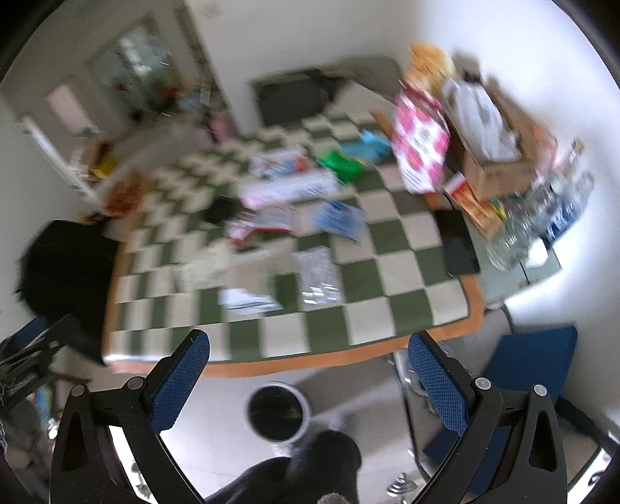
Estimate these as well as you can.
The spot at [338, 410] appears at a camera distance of 36.9in.
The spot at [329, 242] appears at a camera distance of 18.9in.
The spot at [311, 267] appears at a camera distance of 18.2in.
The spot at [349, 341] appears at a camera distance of 15.3in.
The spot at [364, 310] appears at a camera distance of 16.0in.
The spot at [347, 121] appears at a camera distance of 26.9in.
